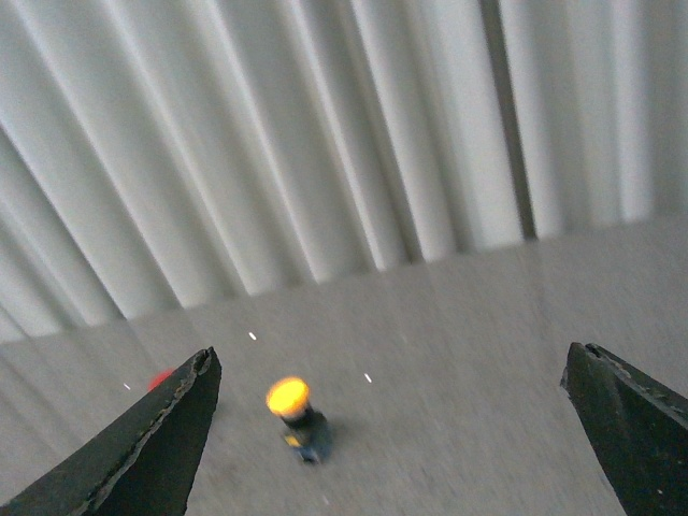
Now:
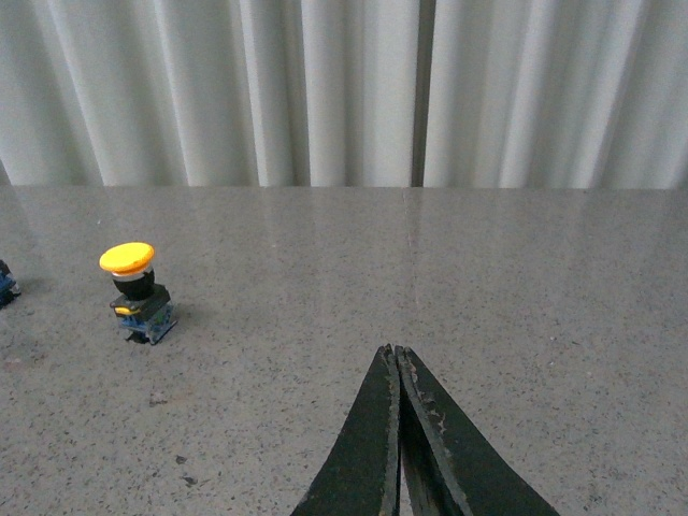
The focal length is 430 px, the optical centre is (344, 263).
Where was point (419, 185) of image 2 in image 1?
[533, 236]
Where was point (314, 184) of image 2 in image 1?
[427, 257]
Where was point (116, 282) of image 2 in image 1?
[284, 420]
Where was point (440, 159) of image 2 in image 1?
[550, 208]
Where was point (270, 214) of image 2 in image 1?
[393, 302]
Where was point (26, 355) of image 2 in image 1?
[228, 481]
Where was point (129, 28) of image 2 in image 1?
[246, 165]
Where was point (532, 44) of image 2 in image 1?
[626, 75]
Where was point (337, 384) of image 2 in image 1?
[492, 495]
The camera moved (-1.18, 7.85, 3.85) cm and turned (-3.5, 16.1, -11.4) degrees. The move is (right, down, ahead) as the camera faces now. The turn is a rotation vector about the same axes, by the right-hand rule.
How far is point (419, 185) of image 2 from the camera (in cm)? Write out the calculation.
Same point in image 1: (533, 236)
Lens distortion: small
With the camera's turn undone = (533, 236) rotated by (3.5, -16.1, 11.4) degrees = (407, 236)
Disparity in y = 236 - 185 = 51 px
Pixels from centre = 236 - 263 = -27 px
Depth = (focal length * move down - pixels from centre * move ahead) / disparity = (430 * 7.85 - (-27) * 3.85) / 51 = (3375.5 - (-103.95)) / 51 = 3479.45 / 51 = 68.2 cm
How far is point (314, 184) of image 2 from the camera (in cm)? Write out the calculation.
Same point in image 1: (427, 257)
Lens distortion: small
With the camera's turn undone = (427, 257) rotated by (3.5, -16.1, 11.4) degrees = (308, 235)
Disparity in y = 235 - 184 = 51 px
Pixels from centre = 235 - 263 = -28 px
Depth = (focal length * move down - pixels from centre * move ahead) / disparity = (430 * 7.85 - (-28) * 3.85) / 51 = (3375.5 - (-107.8)) / 51 = 3483.3 / 51 = 68.3 cm
